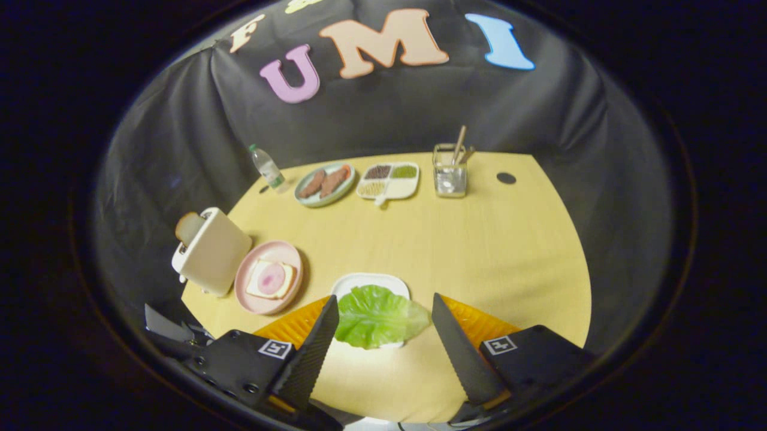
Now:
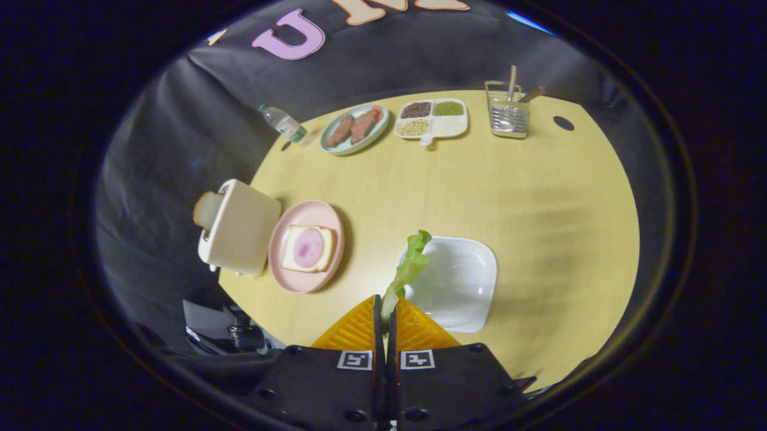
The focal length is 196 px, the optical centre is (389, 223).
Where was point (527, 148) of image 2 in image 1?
[464, 206]
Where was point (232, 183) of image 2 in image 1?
[214, 211]
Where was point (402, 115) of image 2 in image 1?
[366, 176]
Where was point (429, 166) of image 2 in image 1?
[379, 223]
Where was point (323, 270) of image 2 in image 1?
[281, 297]
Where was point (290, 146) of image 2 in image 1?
[268, 191]
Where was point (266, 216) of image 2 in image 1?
[238, 247]
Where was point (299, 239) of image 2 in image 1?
[264, 271]
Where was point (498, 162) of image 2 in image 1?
[436, 220]
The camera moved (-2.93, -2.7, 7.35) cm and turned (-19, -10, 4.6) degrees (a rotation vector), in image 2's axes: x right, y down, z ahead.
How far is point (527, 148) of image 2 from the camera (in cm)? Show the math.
Match in image 1: (464, 206)
Lens distortion: too large to triangulate
Estimated depth ≈ 29.0 cm
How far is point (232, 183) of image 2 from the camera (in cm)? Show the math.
Match in image 1: (214, 211)
Lens distortion: too large to triangulate
Estimated depth ≈ 33.7 cm
